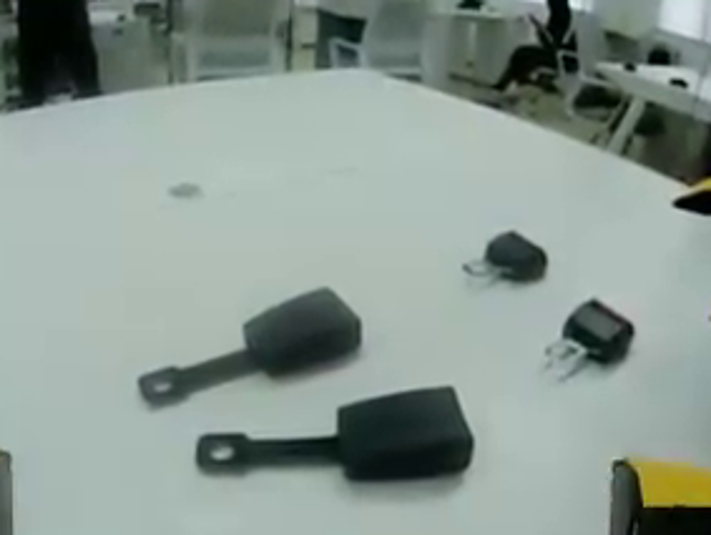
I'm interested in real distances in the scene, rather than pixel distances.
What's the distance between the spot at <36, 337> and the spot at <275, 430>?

Just about 208 mm.

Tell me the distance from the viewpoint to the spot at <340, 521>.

That's 267 mm.

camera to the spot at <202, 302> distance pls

That's 431 mm.

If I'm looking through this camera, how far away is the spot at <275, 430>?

About 321 mm.

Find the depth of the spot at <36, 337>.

Depth: 364 mm.

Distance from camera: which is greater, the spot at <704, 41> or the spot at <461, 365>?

The spot at <704, 41> is farther.

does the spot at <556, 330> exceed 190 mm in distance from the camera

Yes

